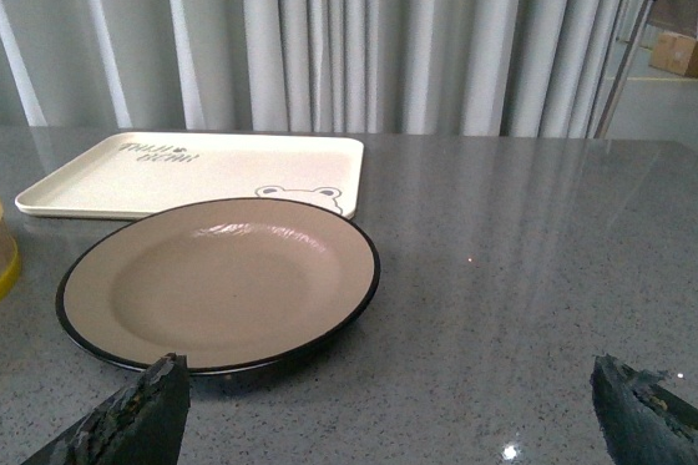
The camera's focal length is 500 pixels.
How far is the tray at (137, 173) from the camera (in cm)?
60.3
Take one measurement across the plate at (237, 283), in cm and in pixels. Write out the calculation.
Real span ≈ 21.5 cm
Edges: (58, 319), (376, 255)
Span in pixels = sqrt((376 - 58)^2 + (319 - 255)^2) = 324 px
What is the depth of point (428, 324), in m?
0.374
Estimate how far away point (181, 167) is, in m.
0.654
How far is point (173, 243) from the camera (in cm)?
41.3
